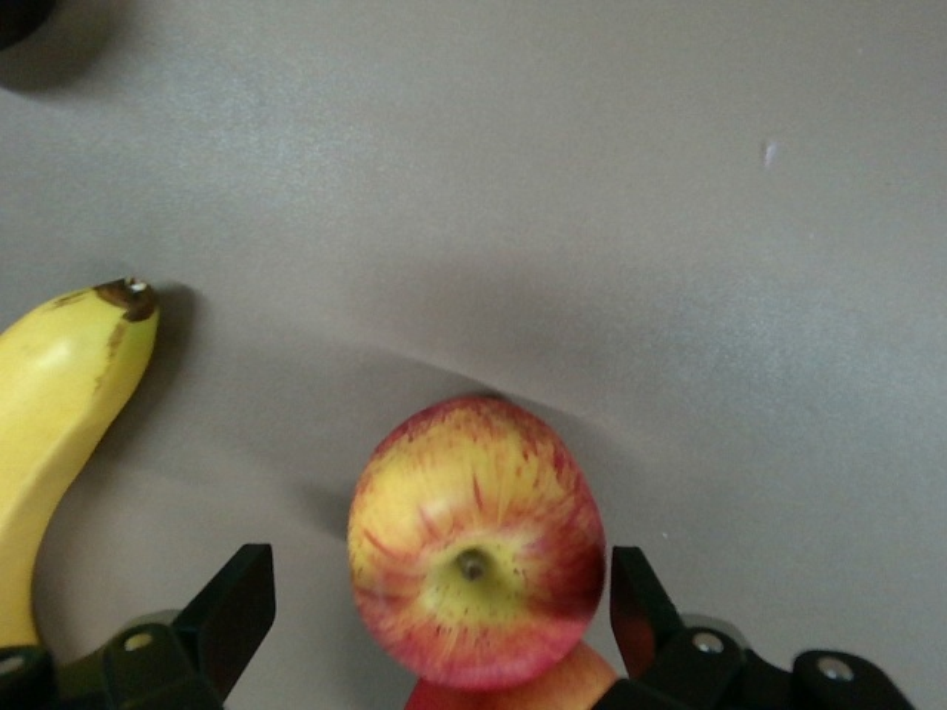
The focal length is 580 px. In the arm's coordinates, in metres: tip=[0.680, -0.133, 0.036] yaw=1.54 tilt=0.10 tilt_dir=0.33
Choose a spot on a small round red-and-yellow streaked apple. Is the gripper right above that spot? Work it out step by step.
Small round red-and-yellow streaked apple: pixel (477, 559)
Going straight down, the gripper lands at: (442, 578)
Gap right in the picture: about 0.010 m
Gap up in the picture: about 0.018 m
Picture right, in the arm's axes = (cos(yaw), sin(yaw)) = (cos(1.54), sin(1.54)) = (0.031, 1.000)
Picture up, in the arm's axes = (-sin(yaw), cos(yaw)) = (-1.000, 0.031)
Move = gap right * picture right + gap up * picture up = 0.010 * (0.031, 1.000) + 0.018 * (-1.000, 0.031) = (-0.018, 0.011) m
Goal = tip + move = (0.680, -0.133) + (-0.018, 0.011) = (0.662, -0.122) m
Distance to move = sqrt((-0.018)^2 + 0.011^2) = 0.021 m
Lined up (within 0.02 m)? 0.021 >= 0.02, so no
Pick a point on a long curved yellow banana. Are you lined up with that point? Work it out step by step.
Long curved yellow banana: pixel (52, 429)
Going straight down, the gripper lands at: (442, 578)
Gap right in the picture: about -0.107 m
Gap up in the picture: about 0.046 m
Picture right, in the arm's axes = (cos(yaw), sin(yaw)) = (cos(1.54), sin(1.54)) = (0.031, 1.000)
Picture up, in the arm's axes = (-sin(yaw), cos(yaw)) = (-1.000, 0.031)
Move = gap right * picture right + gap up * picture up = -0.107 * (0.031, 1.000) + 0.046 * (-1.000, 0.031) = (-0.049, -0.106) m
Goal = tip + move = (0.680, -0.133) + (-0.049, -0.106) = (0.631, -0.239) m
Distance to move = sqrt((-0.049)^2 + (-0.106)^2) = 0.117 m
Lined up (within 0.02 m)? 0.117 >= 0.02, so no
